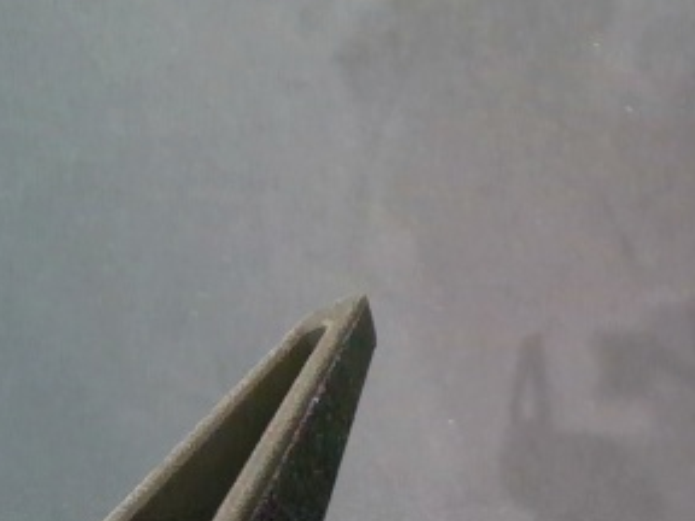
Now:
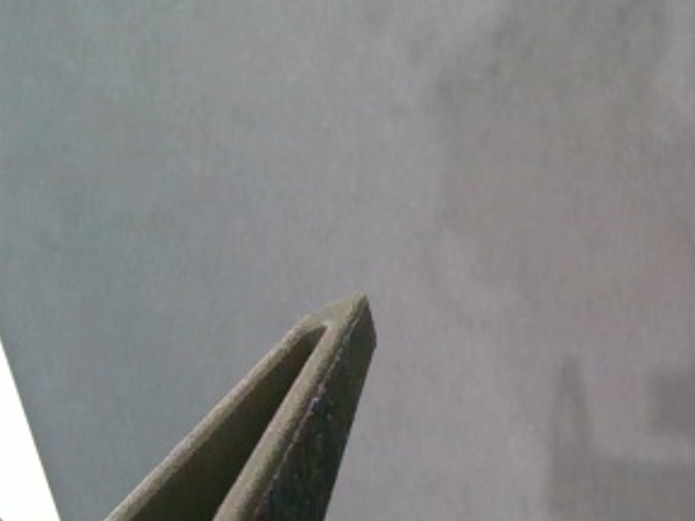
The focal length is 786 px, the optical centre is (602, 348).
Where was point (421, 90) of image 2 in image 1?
[315, 61]
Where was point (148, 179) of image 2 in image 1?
[16, 167]
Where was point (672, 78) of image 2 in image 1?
[586, 42]
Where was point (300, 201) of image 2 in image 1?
[188, 186]
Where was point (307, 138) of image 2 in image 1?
[192, 117]
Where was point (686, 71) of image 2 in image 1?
[601, 34]
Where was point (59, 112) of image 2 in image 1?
out of view
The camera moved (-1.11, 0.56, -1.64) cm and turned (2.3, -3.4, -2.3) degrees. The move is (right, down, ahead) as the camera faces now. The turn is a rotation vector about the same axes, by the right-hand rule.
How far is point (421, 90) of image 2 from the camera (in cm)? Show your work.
Match in image 1: (315, 61)
Lens distortion: small
With the camera's turn undone = (315, 61) rotated by (-2.3, 3.4, 2.3) degrees = (381, 91)
Shift in x = 381 - 421 = -40 px
Pixels from centre = 381 - 602 = -221 px
Depth = (focal length * move right - pixels from centre * move ahead) / shift = (786 * (-1.11) - (-221) * (-1.64)) / (-40) = (-872.46 - 362.44) / (-40) = -1234.9 / (-40) = 30.9 cm
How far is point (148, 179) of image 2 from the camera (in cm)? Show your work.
Match in image 1: (16, 167)
Lens distortion: too large to triangulate
Depth ≈ 32.2 cm
